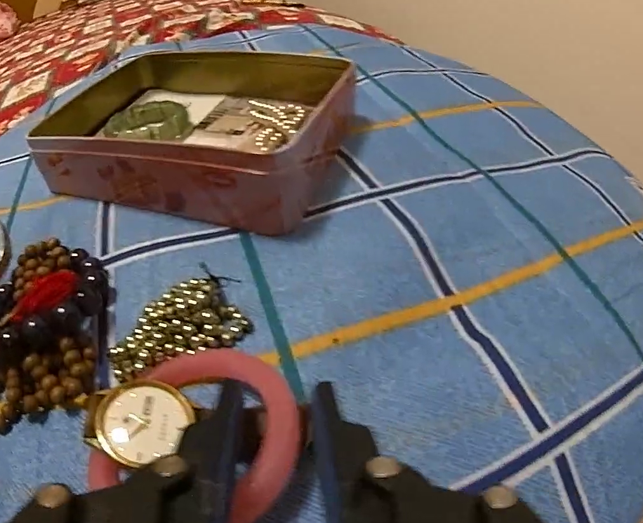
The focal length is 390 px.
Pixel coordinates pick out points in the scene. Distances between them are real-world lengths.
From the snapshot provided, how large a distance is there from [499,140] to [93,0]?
194.8 centimetres

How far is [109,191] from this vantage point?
208 millimetres

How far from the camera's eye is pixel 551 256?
0.181m

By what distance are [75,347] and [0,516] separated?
0.259 feet

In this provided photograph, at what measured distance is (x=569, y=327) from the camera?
5.87 inches

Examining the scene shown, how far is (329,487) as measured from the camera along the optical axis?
76 millimetres

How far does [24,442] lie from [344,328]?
0.141 metres

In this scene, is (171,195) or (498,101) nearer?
(171,195)

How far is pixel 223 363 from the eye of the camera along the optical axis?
13.4 cm

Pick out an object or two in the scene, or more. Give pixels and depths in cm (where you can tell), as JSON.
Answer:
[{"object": "gold bead chain", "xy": [184, 319]}, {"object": "pink bangle", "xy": [282, 421]}, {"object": "gold watch", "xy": [143, 427], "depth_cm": 10.9}]

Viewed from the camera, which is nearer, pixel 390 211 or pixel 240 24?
pixel 390 211

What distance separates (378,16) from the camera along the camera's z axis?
61.16 inches

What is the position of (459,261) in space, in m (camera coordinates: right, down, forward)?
(0.067, -0.001, 0.181)

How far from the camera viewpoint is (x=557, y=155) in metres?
0.250

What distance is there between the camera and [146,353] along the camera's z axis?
14.3 centimetres

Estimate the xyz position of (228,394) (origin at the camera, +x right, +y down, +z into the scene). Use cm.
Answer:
(-2.6, 3.8, 10.4)

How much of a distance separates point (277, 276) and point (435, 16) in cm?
154.9

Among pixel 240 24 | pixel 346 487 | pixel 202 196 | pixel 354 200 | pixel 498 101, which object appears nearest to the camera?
pixel 346 487
